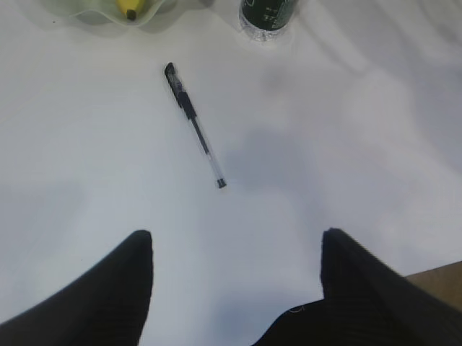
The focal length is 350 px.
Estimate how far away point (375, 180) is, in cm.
40.4
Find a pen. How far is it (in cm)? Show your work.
Position in the image: (182, 97)
Edges: (167, 66), (224, 186)
Apparent size = sqrt((224 - 167)^2 + (186 - 66)^2) = 133 px
Physical size: about 14.8 cm
Depth = focal length * physical size / apparent size = 350 * 14.8 / 133 = 38.9 cm
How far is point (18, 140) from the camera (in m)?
0.355
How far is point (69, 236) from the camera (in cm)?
34.0
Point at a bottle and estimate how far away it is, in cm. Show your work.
Position in the image: (265, 18)
Edges: (240, 20), (289, 20)
Apparent size = 289 - 240 = 49 px
Physical size: about 5.6 cm
Depth = focal length * physical size / apparent size = 350 * 5.6 / 49 = 40.0 cm
